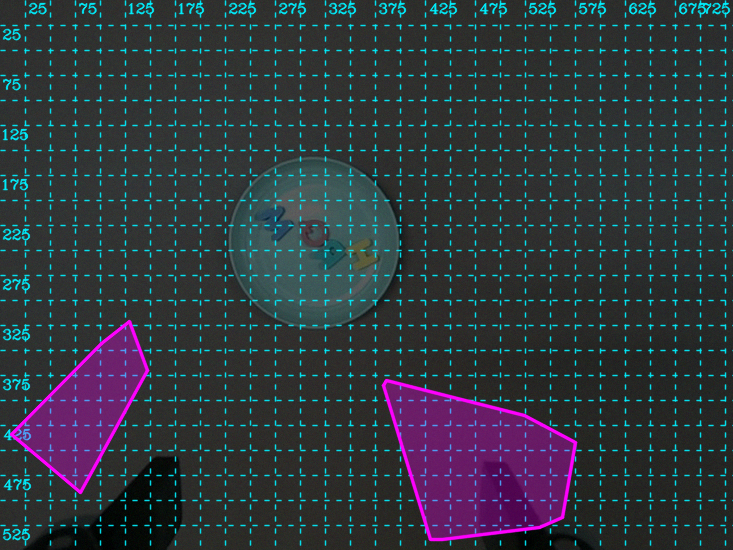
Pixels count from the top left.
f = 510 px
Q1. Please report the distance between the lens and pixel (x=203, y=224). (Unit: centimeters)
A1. 62.1 cm

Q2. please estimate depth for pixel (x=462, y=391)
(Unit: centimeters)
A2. 63.4 cm

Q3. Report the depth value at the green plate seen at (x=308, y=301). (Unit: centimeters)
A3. 62.1 cm

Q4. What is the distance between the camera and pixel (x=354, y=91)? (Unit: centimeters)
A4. 60.1 cm

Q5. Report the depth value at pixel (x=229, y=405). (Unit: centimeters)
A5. 64.4 cm

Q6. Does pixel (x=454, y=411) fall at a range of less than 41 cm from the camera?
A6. no

